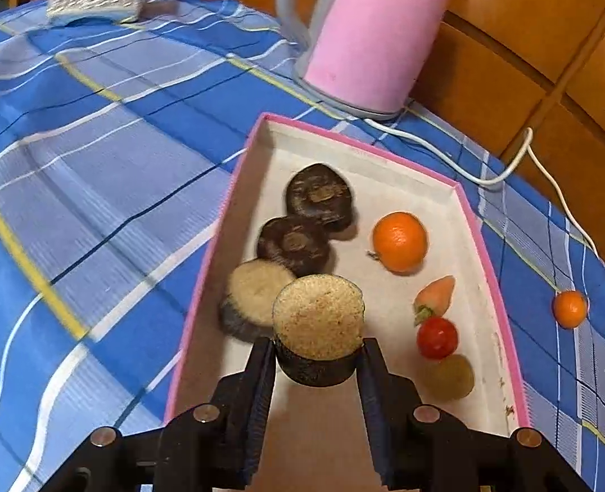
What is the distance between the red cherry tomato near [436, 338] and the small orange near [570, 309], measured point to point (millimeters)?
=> Roughly 209 millimeters.
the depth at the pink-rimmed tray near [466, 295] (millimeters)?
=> Roughly 231 millimeters.
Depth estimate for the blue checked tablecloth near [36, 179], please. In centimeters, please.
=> Roughly 18.0 centimeters.
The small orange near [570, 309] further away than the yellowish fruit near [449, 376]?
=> Yep.
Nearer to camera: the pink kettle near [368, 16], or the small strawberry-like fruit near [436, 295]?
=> The small strawberry-like fruit.
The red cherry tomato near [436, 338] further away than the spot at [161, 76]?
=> Nope.
